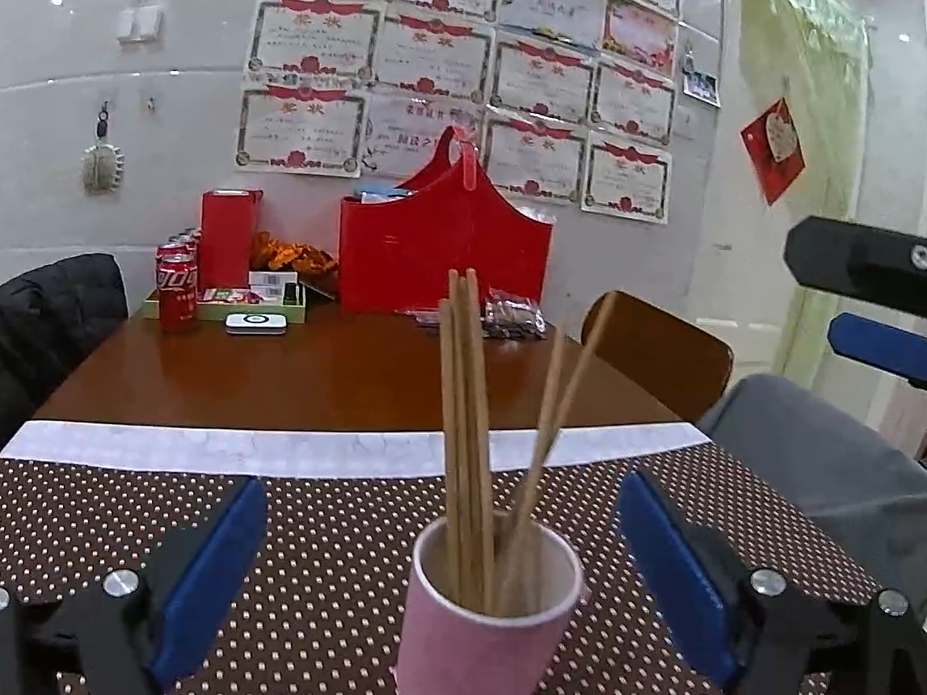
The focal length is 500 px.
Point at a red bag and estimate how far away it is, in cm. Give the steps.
Position in the image: (398, 248)
Opposite edges: (340, 223), (525, 214)
Size in pixels = sqrt((525 - 340)^2 + (223 - 214)^2) = 185 px
Real size ≈ 35.2 cm
Depth = focal length * real size / size in pixels = 500 * 35.2 / 185 = 95.1 cm
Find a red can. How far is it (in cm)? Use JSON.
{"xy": [174, 270], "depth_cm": 67.9}
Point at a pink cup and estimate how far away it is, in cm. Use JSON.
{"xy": [466, 671], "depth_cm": 19.2}
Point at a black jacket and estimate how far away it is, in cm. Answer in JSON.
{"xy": [26, 335], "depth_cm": 50.1}
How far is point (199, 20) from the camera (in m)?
0.801
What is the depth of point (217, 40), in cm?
83.1
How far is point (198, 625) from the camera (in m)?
0.069
